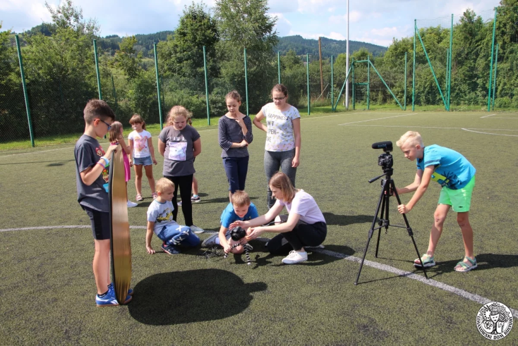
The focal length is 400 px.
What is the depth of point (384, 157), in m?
3.66
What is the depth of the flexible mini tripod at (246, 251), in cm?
447.3
